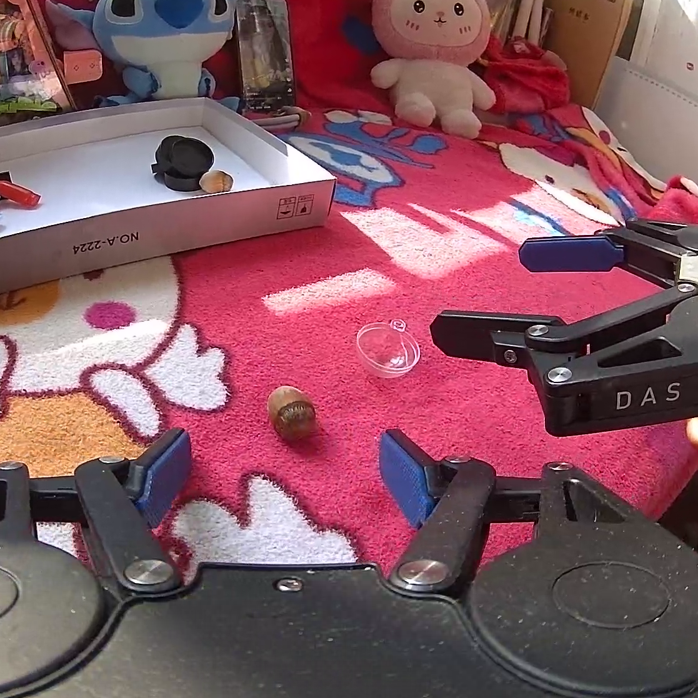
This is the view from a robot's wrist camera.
* **the red blanket at pixel (448, 230) depth value:** 33.1 centimeters
* **small brown nut in frame:** yes
* **black round case position in the image:** (184, 163)
